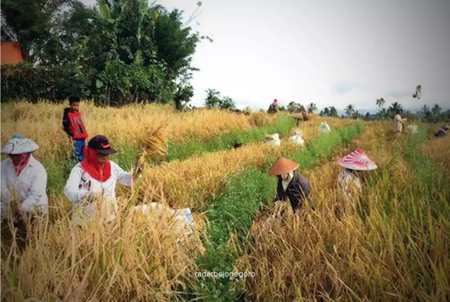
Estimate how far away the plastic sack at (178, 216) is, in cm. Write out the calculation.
Endpoints: (137, 205), (193, 233)
Actual size: about 38.0 cm
Size in the image = sqrt((193 - 137)^2 + (233 - 205)^2) = 63 px
Focal length: about 350 px
Depth = focal length * actual size / size in the image = 350 * 38.0 / 63 = 211.1 cm
